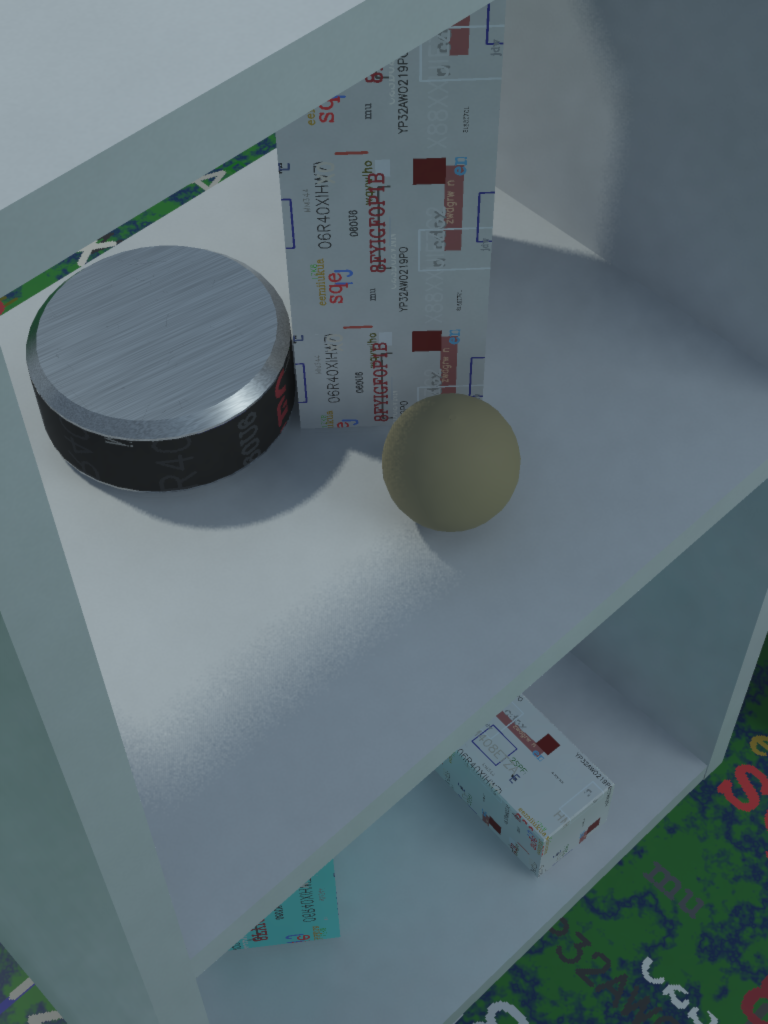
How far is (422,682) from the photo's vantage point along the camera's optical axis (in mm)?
452

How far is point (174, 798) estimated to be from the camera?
1.411ft

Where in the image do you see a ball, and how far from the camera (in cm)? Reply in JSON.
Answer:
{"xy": [451, 462], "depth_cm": 45.2}

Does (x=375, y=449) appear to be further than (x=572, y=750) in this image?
No

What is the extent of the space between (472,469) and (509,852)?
293mm

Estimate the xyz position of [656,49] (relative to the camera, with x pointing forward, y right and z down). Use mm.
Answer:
(478, 85, -144)

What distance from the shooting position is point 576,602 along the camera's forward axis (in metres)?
0.47

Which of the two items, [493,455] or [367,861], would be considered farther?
[367,861]

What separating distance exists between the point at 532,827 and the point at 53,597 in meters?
0.43

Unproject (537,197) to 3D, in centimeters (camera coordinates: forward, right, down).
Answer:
(56.6, 5.7, -11.6)

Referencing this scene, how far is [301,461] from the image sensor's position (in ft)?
1.65

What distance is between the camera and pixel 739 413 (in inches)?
20.17

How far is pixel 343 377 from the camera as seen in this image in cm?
49.0

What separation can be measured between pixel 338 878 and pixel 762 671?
0.781 ft

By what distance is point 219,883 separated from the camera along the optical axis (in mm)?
415

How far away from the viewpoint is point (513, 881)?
685 millimetres

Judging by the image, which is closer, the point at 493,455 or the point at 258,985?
the point at 493,455

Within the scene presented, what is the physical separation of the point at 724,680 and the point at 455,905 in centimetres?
15.4
